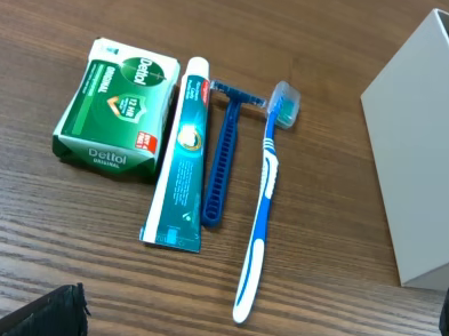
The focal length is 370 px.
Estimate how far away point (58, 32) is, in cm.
26.4
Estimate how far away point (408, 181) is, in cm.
26.7
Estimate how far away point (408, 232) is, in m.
0.257
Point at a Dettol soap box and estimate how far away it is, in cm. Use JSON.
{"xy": [109, 130], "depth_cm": 20.5}
